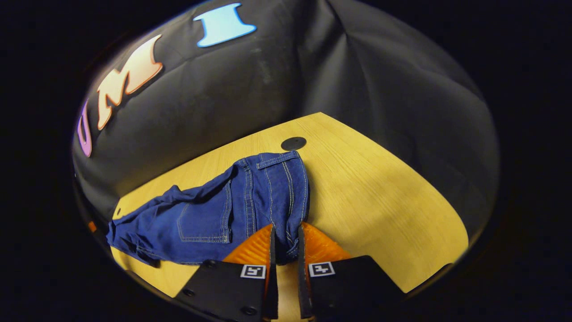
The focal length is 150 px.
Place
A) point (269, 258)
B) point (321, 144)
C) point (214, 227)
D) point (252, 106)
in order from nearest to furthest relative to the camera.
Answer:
point (269, 258)
point (214, 227)
point (321, 144)
point (252, 106)

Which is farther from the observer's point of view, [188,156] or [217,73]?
[188,156]

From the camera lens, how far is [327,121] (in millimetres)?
343

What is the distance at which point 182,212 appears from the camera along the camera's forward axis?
182 millimetres

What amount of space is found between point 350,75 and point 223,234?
1.987 feet

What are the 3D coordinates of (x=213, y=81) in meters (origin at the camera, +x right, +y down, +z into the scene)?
(-0.200, -0.259, 0.289)

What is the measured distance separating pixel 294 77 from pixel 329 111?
0.183 m

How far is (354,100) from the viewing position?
1.452 feet

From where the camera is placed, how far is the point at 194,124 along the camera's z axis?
1.120 feet

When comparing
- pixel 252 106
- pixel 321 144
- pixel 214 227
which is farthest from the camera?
pixel 252 106

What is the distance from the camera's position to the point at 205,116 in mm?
343

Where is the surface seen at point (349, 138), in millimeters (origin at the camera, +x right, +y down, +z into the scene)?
(124, -58, 256)

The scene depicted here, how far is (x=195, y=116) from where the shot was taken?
33.0cm

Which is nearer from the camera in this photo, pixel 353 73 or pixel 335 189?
pixel 335 189

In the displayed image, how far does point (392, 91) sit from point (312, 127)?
1.173 feet

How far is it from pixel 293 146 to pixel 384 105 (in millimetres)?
422

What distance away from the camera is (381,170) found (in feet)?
0.569

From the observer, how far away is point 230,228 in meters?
0.150

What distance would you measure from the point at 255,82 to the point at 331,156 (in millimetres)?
315

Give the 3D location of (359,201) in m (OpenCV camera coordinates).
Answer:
(0.087, 0.050, 0.149)

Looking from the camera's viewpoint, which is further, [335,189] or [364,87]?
[364,87]

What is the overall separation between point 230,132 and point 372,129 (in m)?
0.537

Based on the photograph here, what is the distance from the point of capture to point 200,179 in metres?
0.279
